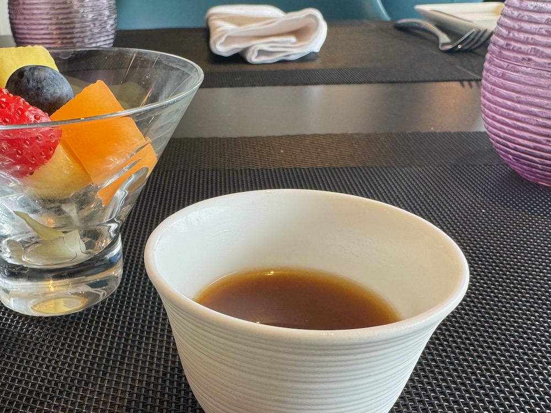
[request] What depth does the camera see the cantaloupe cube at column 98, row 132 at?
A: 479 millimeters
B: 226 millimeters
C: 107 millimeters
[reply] B
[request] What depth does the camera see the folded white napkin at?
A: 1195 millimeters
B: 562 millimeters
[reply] B
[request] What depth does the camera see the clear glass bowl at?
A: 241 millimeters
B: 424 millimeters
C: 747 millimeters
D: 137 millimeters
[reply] A
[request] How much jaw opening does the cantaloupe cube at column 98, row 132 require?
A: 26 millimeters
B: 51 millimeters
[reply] A
